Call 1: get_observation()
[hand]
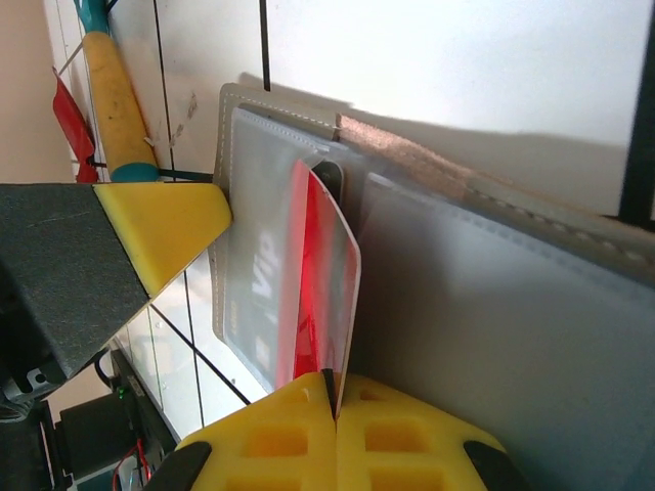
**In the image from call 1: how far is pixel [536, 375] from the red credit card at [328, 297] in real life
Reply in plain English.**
Somewhere around 4.9 centimetres.

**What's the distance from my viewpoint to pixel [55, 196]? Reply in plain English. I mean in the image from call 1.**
Roughly 10.9 centimetres from the viewpoint.

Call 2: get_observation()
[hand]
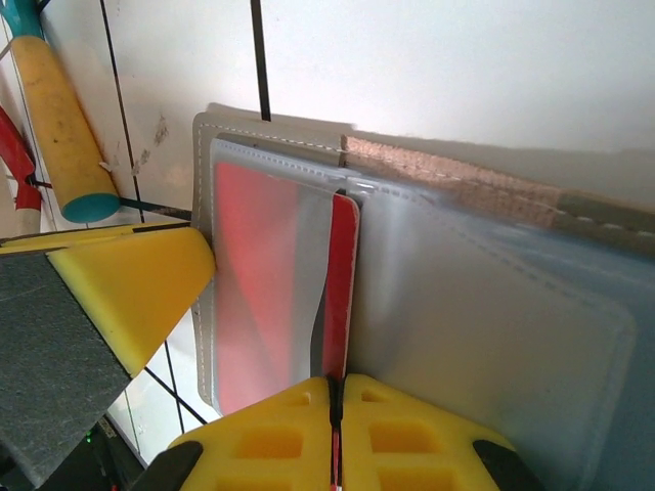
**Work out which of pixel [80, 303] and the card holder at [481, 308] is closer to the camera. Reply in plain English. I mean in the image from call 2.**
The card holder at [481, 308] is closer.

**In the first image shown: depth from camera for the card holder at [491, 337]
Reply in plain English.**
Somewhere near 7.1 centimetres.

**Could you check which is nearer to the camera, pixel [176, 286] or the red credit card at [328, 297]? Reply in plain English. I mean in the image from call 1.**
Pretty sure it's the red credit card at [328, 297].

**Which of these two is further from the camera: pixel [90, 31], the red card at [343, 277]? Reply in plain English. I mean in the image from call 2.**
Farther: pixel [90, 31]

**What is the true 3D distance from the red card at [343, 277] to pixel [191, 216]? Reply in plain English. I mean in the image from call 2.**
About 7.6 centimetres.

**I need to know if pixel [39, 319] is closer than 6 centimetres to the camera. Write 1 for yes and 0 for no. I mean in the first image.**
0

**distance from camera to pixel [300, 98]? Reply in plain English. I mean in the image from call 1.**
I'd say 11.3 centimetres.

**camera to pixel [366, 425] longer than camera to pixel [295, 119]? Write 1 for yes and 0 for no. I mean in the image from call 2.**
0

